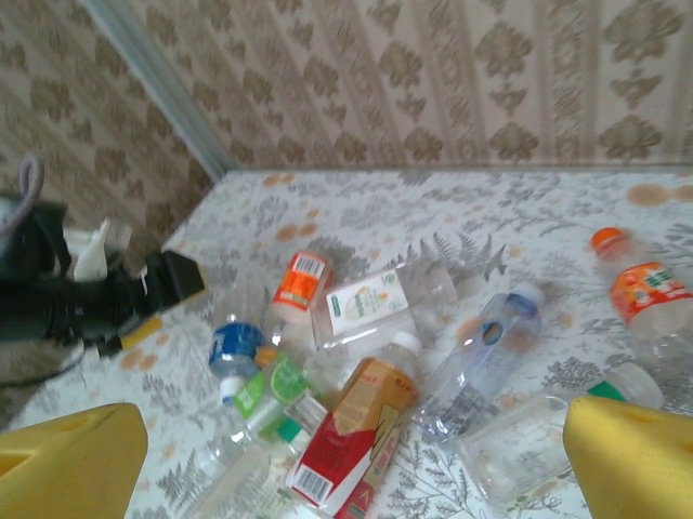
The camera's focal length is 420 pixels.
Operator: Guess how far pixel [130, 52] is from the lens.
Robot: approx. 77.2 cm
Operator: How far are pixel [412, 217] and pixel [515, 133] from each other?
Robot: approx. 18.7 cm
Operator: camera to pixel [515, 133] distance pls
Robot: approx. 59.4 cm
